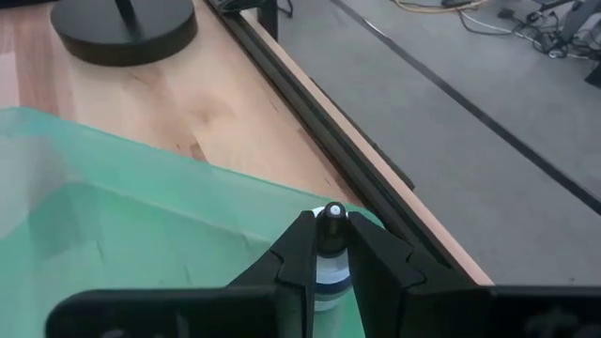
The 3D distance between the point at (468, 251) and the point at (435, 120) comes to 69 cm.
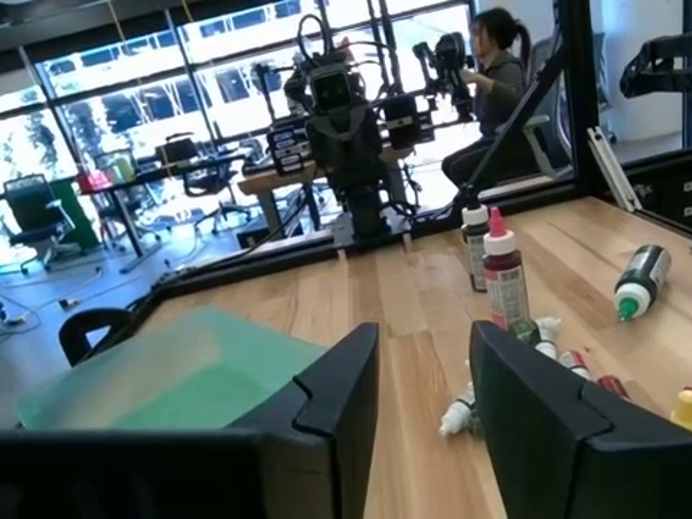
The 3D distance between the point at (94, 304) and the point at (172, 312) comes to 321 cm.
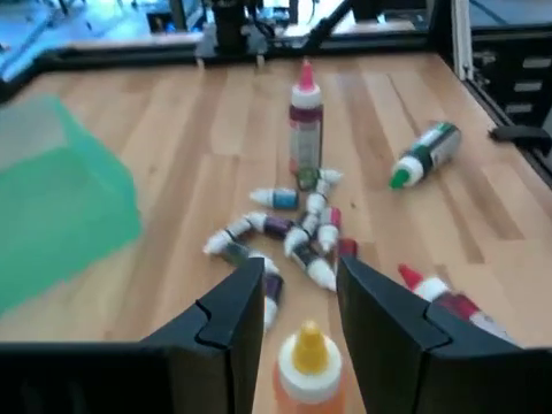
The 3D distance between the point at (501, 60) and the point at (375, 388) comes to 75 cm.
